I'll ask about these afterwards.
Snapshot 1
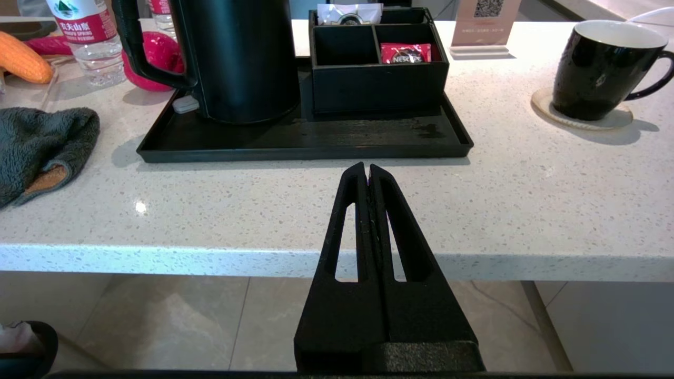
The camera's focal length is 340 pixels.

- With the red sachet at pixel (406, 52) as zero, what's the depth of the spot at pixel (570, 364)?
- 0.555 metres
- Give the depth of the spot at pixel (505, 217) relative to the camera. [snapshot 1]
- 0.314 metres
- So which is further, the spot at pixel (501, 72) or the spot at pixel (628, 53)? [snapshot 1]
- The spot at pixel (501, 72)
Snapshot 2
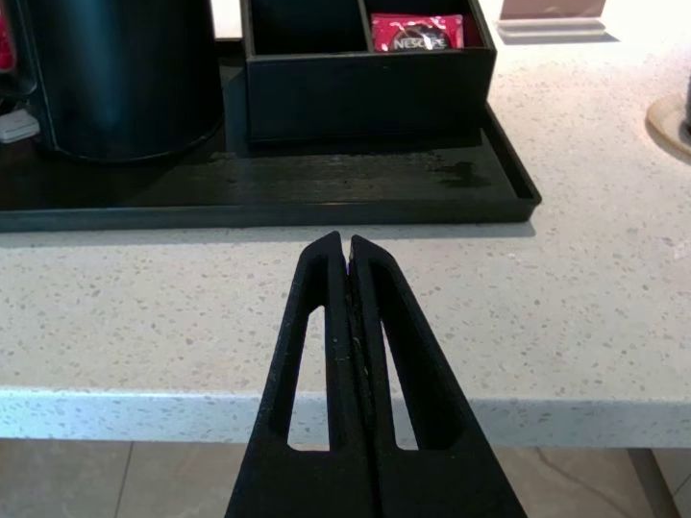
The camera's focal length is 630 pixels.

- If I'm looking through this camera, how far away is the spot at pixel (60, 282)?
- 0.329 metres
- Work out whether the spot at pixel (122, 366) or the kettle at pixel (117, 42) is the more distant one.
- The kettle at pixel (117, 42)
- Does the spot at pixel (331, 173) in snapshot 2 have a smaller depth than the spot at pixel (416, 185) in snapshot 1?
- No
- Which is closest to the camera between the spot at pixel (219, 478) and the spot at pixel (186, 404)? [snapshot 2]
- The spot at pixel (186, 404)
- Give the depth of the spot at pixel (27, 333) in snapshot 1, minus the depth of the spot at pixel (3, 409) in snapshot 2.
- 0.488 metres
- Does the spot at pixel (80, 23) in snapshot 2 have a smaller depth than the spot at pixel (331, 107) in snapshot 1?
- Yes
